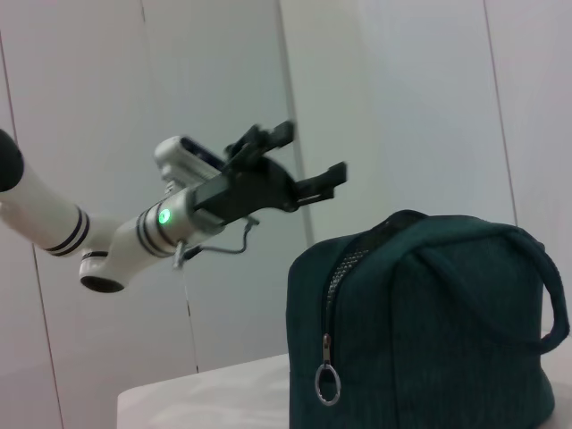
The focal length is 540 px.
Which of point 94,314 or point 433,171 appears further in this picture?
point 94,314

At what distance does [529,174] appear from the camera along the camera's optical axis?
0.766m

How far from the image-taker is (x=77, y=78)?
148.8 centimetres

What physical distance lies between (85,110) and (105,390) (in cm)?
76.2

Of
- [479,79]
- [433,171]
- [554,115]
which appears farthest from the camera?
[433,171]

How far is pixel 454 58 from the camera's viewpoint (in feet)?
2.895

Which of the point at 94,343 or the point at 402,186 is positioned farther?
the point at 94,343

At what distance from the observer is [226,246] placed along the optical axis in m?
1.539

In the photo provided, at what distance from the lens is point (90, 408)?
4.814ft

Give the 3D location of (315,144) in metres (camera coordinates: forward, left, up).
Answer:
(1.472, -0.062, 0.197)

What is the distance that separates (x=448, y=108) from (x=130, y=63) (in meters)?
0.964

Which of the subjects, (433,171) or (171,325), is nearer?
(433,171)

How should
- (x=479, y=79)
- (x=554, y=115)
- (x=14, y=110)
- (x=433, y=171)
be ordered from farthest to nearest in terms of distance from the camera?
(x=14, y=110)
(x=433, y=171)
(x=479, y=79)
(x=554, y=115)

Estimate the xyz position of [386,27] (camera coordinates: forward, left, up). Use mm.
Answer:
(1056, -182, 368)

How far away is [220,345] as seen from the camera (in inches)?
60.17

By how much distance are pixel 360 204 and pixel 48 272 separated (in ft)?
2.807

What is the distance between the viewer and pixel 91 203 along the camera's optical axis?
1.487 metres

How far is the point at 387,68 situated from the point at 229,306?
31.71 inches

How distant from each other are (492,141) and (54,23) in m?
1.223

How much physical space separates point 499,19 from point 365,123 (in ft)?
1.421

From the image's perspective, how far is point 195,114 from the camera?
1544 mm

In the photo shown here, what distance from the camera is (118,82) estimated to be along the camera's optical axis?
1.509 m

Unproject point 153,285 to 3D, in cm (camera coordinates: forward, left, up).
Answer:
(150.6, 38.6, -19.1)
